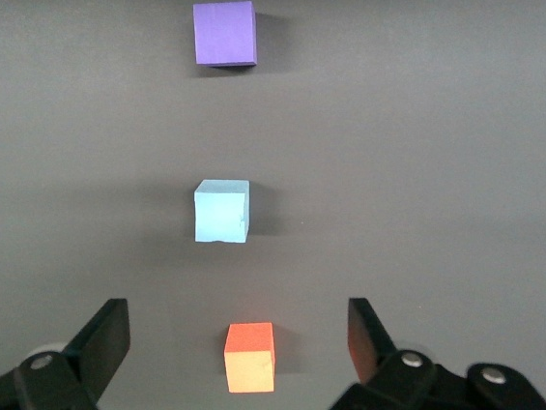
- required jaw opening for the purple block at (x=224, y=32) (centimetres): 6.4
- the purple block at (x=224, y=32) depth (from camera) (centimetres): 38.5
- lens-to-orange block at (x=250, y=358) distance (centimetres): 47.2
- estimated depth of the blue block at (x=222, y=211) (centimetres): 42.5
